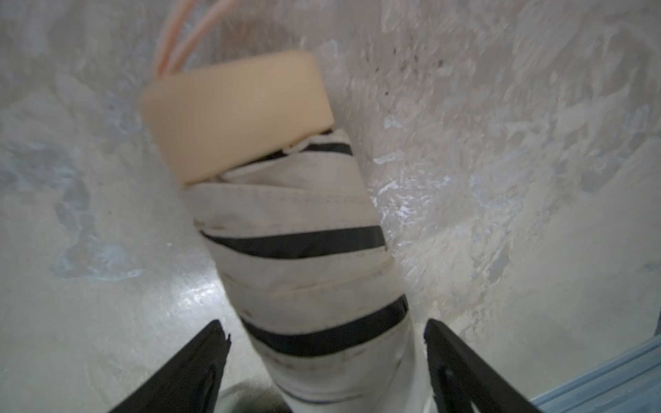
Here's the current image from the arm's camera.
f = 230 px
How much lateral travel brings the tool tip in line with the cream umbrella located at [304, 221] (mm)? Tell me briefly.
Roughly 7 mm left.
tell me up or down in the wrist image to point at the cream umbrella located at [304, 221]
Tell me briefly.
Nudge it up.
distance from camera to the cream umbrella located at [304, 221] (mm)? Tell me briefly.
67 mm, roughly.
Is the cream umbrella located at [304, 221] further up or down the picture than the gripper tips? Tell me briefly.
In the picture, the cream umbrella located at [304, 221] appears further up.
